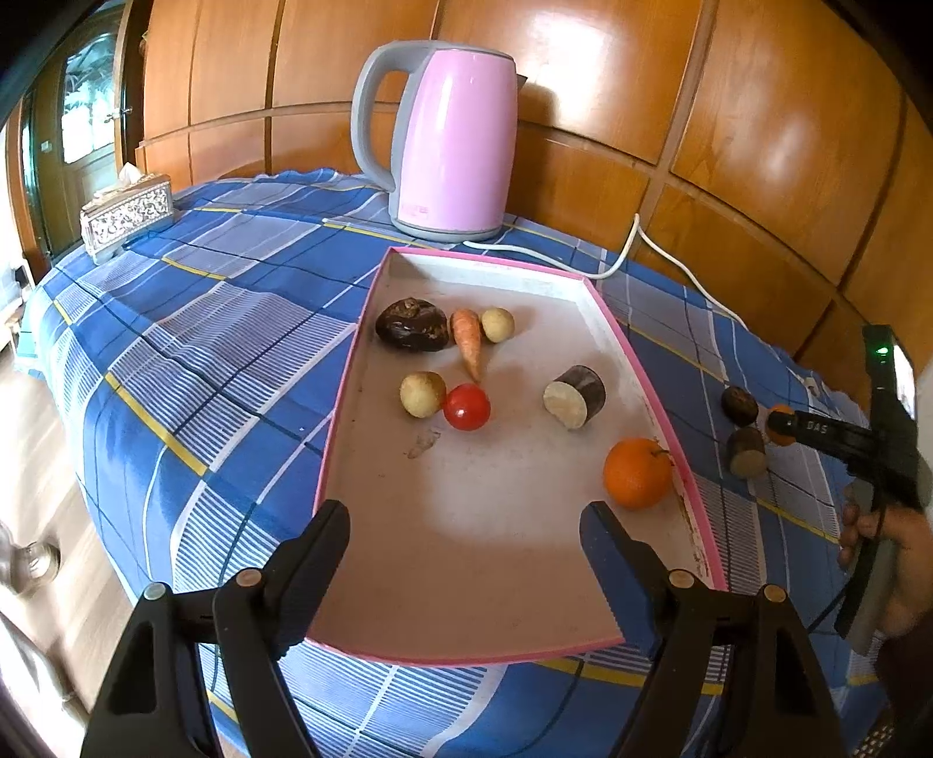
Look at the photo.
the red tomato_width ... 1.0 inches
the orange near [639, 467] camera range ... 6.5 inches
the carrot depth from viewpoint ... 9.6 inches
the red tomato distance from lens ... 7.4 inches
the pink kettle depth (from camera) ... 13.3 inches
